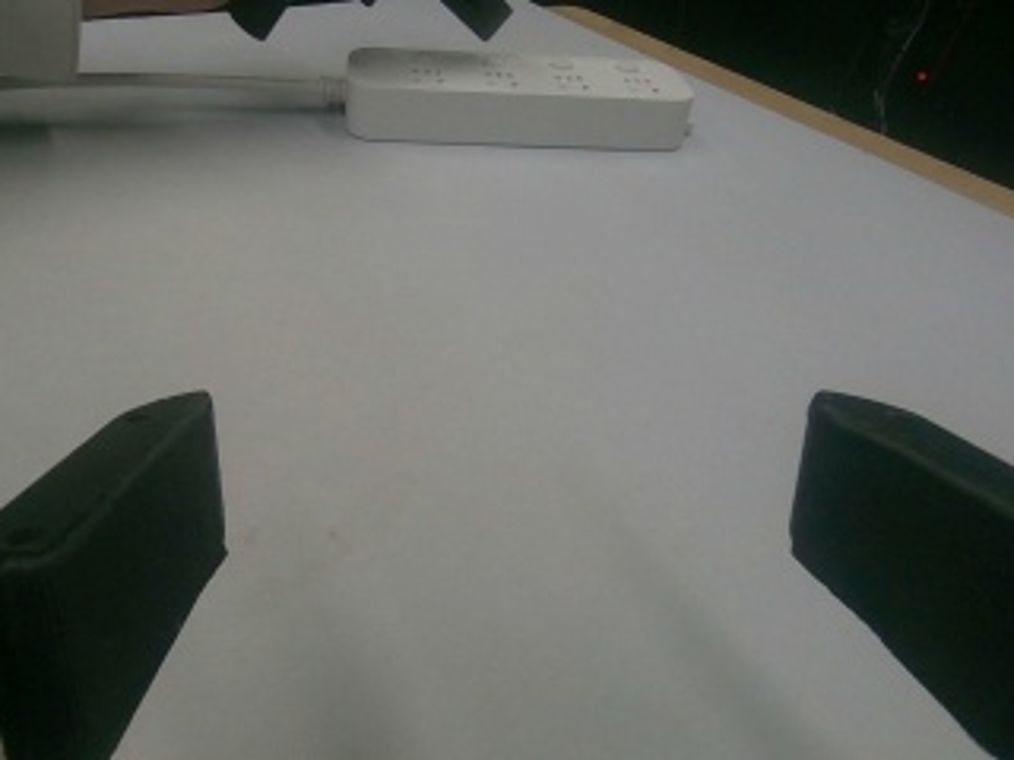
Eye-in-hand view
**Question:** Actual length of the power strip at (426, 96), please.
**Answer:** 193 mm

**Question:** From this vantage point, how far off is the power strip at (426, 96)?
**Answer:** 377 mm

